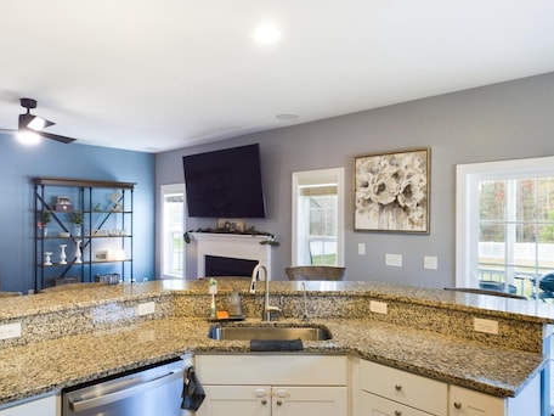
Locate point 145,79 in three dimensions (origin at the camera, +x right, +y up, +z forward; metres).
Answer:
(-1.11, 1.07, 3.26)

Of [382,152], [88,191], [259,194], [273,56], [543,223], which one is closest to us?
[273,56]

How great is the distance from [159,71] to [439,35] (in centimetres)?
200

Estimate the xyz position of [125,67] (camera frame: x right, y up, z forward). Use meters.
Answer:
(-1.16, 1.07, 2.99)

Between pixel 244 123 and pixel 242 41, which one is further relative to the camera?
pixel 244 123

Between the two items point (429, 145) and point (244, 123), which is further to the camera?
point (244, 123)

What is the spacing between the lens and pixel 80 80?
10.7ft

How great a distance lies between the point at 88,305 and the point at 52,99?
2.50 metres

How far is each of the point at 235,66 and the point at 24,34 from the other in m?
1.39

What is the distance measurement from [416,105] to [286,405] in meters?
3.07

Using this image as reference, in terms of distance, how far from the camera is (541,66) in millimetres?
3111

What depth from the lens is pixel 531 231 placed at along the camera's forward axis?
3410 mm

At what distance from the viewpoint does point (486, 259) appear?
3.61 m

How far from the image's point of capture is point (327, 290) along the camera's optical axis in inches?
103

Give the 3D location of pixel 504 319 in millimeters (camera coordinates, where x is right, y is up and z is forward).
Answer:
(1152, -568, 2063)

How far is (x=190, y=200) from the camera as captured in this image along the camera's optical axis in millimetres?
5945

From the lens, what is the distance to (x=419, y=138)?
3.91 metres

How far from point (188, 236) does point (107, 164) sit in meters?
1.85

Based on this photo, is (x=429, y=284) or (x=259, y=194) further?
(x=259, y=194)

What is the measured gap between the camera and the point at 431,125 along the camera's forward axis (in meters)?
3.84

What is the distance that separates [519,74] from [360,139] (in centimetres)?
149

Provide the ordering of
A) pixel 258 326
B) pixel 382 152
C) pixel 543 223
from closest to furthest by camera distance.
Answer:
pixel 258 326, pixel 543 223, pixel 382 152

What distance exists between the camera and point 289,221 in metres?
4.90
